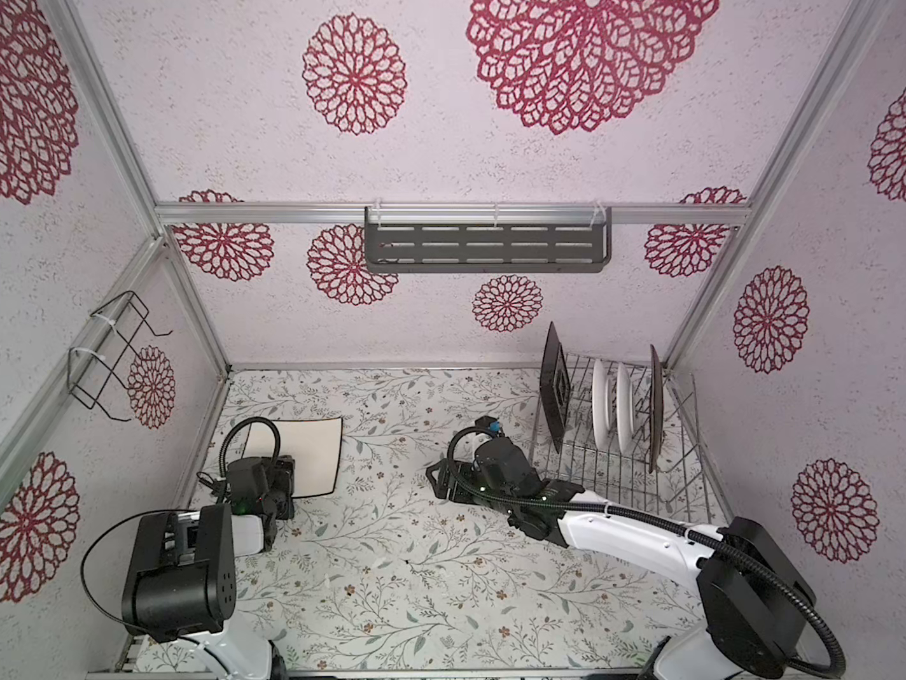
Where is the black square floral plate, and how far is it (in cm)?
(555, 383), 92.9 cm
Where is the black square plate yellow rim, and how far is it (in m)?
(657, 383), 0.931 m
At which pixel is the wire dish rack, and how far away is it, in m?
(635, 435), 1.013 m
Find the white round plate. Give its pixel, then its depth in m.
(601, 387), 0.982 m
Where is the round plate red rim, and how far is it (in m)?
(625, 389), 0.982 m
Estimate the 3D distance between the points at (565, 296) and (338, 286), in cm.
53.8
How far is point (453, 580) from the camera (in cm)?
88.8
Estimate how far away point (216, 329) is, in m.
1.178
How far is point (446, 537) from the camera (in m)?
0.943
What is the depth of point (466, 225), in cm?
94.5
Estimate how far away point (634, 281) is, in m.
1.098
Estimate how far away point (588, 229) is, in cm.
95.7
